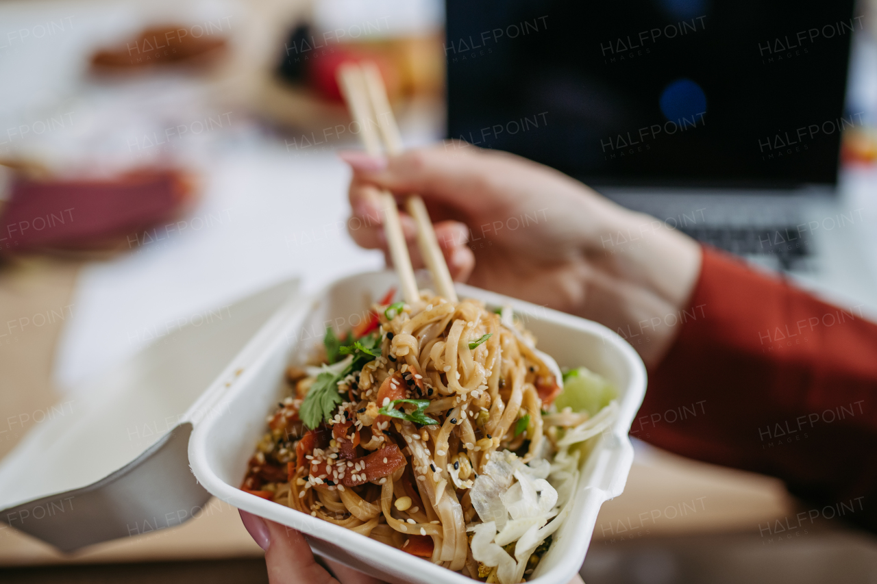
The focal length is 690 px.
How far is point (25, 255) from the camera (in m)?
0.393
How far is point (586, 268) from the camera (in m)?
0.325
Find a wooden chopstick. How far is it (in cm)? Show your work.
Pixel: (387, 200)
Edge pixels: (347, 63), (415, 303)
Apparent span = sqrt((415 - 347)^2 + (303 - 63)^2) = 249 px
Actual span ≈ 10.5 cm
Depth = focal length * actual span / apparent span = 690 * 10.5 / 249 = 29.1 cm
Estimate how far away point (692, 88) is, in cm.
40.9
